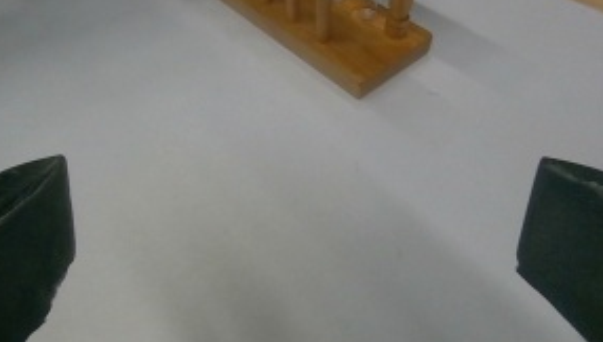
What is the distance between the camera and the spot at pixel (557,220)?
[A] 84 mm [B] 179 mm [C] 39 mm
[A] 84 mm

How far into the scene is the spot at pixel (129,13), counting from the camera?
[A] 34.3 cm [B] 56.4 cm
[A] 34.3 cm

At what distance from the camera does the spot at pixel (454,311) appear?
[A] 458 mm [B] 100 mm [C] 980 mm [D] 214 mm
[D] 214 mm

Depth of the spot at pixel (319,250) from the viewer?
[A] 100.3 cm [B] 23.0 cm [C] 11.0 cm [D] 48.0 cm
[B] 23.0 cm

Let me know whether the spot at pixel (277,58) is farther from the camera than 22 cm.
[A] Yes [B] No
[A] Yes

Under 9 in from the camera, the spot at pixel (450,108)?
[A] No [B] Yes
[A] No

